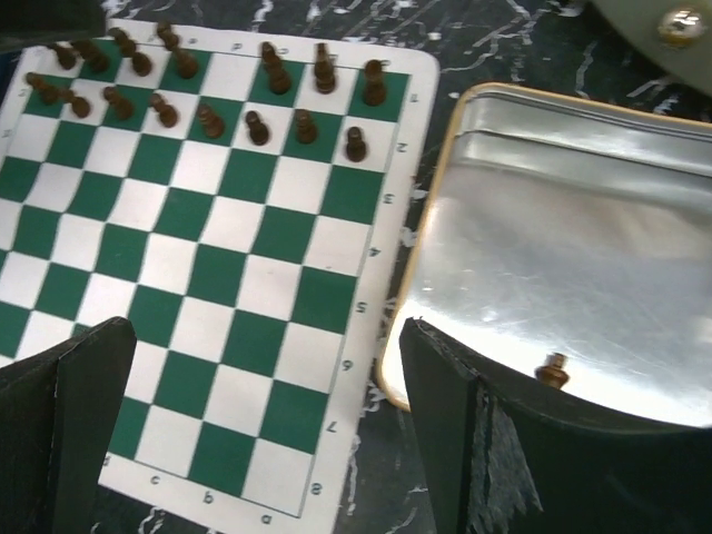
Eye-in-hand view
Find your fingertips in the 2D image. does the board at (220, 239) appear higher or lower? higher
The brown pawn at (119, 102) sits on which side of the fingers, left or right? left
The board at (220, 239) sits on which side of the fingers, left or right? left
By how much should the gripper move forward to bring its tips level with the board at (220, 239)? approx. 14.6 centimeters
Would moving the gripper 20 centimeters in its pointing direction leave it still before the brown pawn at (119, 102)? yes
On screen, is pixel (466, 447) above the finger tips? no
